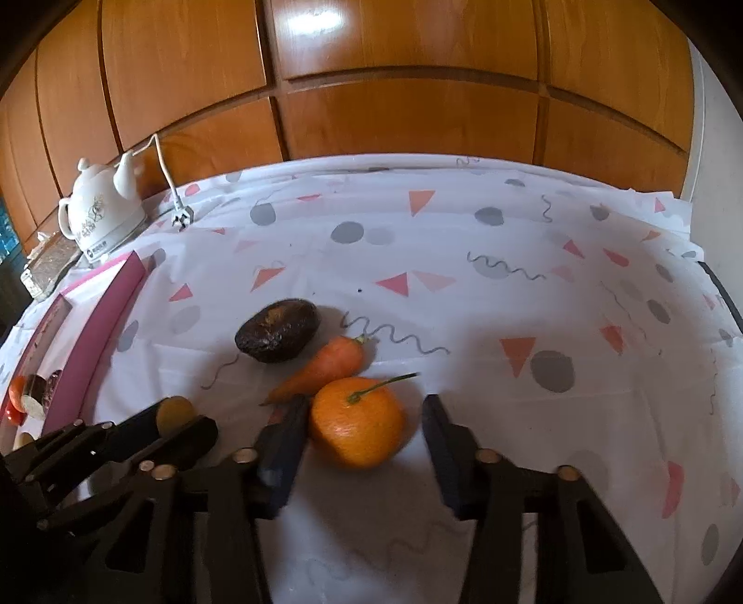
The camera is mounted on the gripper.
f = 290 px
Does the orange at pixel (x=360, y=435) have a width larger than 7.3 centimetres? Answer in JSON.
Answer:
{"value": false}
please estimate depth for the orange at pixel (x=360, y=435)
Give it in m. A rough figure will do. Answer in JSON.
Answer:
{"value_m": 0.10}
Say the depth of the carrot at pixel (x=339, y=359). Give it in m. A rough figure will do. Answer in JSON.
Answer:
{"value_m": 0.14}
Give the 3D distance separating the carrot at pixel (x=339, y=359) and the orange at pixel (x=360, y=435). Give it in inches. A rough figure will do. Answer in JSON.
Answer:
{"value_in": 2}
